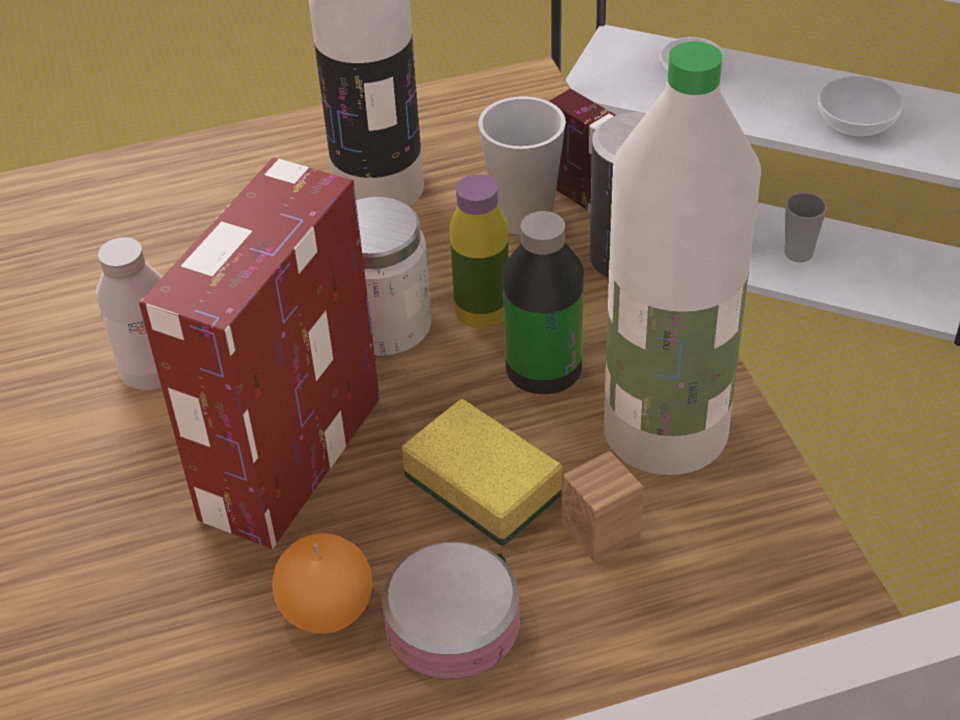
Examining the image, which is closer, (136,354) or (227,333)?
(227,333)

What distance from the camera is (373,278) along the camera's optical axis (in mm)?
1062

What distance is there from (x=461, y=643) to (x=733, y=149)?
1.093ft

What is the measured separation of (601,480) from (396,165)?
369 mm

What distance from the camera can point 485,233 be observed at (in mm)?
1080

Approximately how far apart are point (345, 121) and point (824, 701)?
766mm

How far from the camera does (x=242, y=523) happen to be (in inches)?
39.14

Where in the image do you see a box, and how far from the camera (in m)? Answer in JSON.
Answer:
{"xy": [266, 348], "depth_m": 0.908}

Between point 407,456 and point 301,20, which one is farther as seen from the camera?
point 301,20

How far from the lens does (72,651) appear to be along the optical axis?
0.949 meters

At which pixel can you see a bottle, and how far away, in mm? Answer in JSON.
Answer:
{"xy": [543, 308], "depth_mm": 1030}

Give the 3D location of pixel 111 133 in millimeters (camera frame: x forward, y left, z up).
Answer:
(2864, 703, 432)

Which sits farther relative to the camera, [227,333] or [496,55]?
[496,55]

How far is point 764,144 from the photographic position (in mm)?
2279

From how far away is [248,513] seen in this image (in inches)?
38.66

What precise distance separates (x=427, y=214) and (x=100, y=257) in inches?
11.82

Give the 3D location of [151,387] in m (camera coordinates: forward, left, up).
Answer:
(1.108, 0.242, -0.020)

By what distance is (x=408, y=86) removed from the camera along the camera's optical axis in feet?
3.846

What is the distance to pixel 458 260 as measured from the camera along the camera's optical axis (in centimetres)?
110.2
